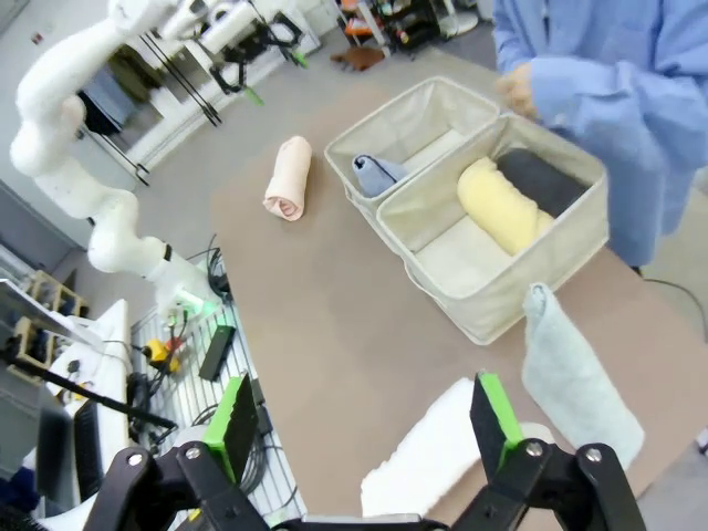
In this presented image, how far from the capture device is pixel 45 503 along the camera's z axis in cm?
71.1

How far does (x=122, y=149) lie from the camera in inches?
157.91

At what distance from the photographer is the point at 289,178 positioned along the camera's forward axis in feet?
2.87

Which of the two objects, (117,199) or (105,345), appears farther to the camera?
(105,345)

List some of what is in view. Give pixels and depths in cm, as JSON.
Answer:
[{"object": "grey-green cone", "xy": [575, 387], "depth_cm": 35.8}, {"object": "white roll", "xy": [426, 454], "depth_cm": 43.2}]

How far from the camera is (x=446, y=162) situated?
587mm

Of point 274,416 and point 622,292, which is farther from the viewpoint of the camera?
point 274,416

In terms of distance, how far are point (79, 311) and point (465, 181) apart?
3822 millimetres

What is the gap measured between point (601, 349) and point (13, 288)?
119.9 centimetres

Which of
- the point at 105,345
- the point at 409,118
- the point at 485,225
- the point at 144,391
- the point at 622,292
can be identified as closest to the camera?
the point at 622,292

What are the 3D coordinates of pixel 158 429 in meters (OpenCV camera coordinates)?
(-0.496, 0.390, 0.882)

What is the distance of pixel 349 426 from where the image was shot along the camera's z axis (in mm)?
575

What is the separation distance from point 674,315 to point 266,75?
456.3 centimetres

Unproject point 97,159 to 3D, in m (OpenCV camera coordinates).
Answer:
(-2.956, -1.331, 3.830)

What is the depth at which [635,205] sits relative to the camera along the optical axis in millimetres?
496

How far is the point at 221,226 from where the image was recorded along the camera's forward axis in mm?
1027

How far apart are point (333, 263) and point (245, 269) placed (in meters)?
0.24

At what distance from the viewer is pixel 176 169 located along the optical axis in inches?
149.64
